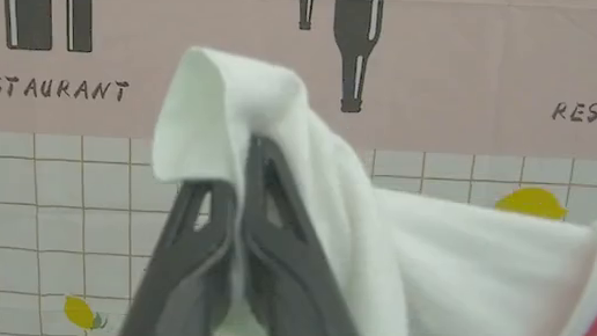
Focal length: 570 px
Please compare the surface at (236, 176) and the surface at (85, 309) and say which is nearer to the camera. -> In the depth comparison of the surface at (236, 176) and the surface at (85, 309), the closer one is the surface at (236, 176).
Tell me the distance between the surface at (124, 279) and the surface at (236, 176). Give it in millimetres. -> In the real scene, the surface at (124, 279) and the surface at (236, 176) are separated by 550 mm, point to point.
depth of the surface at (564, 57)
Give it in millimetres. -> Seen from the camera, the surface at (564, 57) lies at a depth of 577 mm.
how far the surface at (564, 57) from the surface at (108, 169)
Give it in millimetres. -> The segment joining the surface at (564, 57) and the surface at (108, 169) has a length of 463 mm.
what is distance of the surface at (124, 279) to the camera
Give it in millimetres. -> The distance from the camera to the surface at (124, 279) is 595 mm.
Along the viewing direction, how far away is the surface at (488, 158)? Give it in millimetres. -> The camera sees the surface at (488, 158) at a depth of 598 mm.
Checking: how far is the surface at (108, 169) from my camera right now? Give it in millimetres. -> The z-distance from the camera to the surface at (108, 169) is 560 mm.
